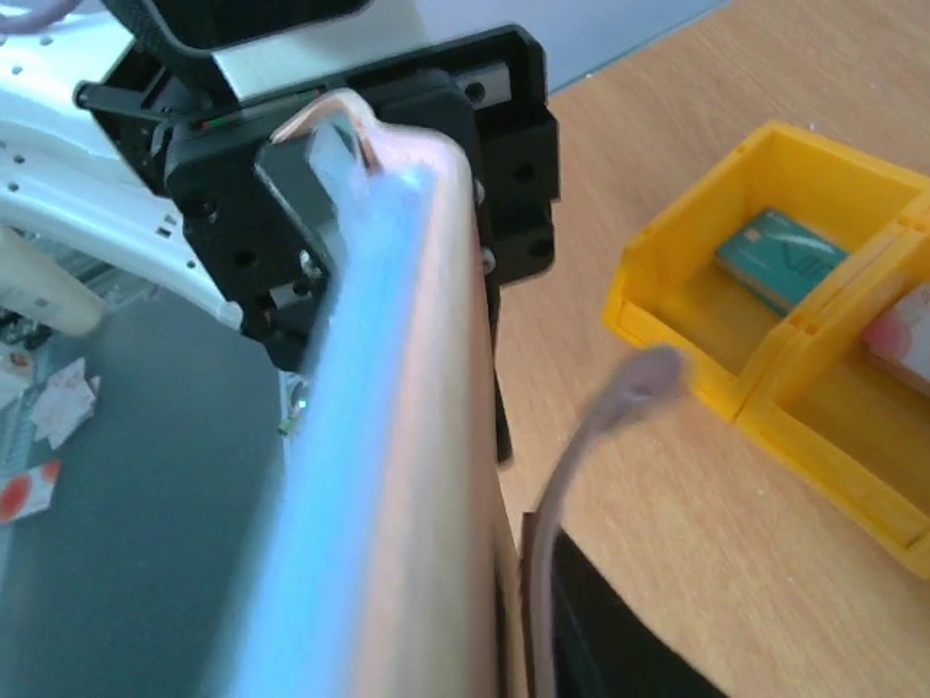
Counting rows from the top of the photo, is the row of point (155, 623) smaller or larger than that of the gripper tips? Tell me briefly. The row number is larger for point (155, 623).
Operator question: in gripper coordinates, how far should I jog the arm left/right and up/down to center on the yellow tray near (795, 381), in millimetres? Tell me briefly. Shift 197 millimetres right and 95 millimetres down.
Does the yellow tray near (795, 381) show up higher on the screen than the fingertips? Yes.
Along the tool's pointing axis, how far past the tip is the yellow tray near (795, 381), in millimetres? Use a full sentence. The along-axis distance from the fingertips to the yellow tray near (795, 381) works out to 225 millimetres.
